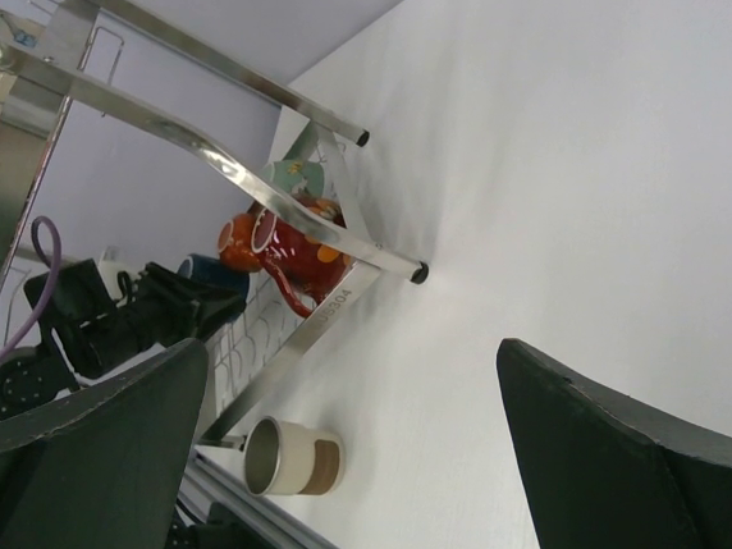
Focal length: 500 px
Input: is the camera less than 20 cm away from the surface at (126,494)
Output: Yes
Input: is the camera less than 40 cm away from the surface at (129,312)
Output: No
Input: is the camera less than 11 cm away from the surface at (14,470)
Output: Yes
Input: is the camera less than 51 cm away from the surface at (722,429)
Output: Yes
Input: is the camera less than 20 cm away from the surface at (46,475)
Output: Yes
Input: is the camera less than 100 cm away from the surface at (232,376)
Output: Yes
